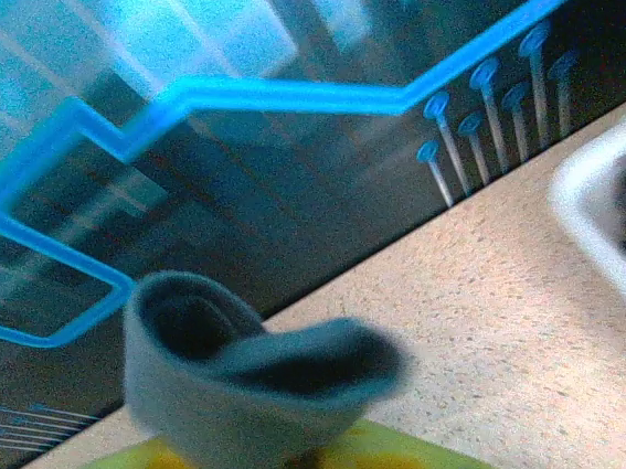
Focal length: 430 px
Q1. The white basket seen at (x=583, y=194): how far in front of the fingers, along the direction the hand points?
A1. 18.4 centimetres in the pointing direction.

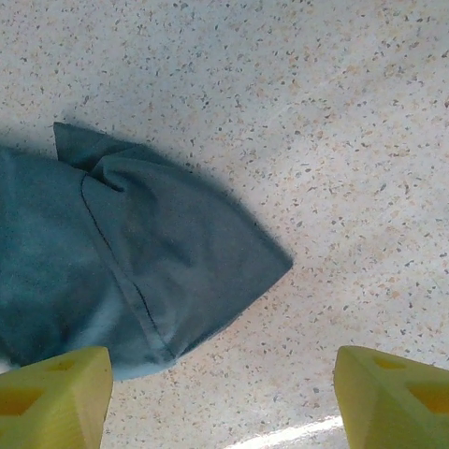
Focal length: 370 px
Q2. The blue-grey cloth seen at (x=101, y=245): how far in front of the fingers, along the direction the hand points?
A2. 16.1 centimetres in the pointing direction.

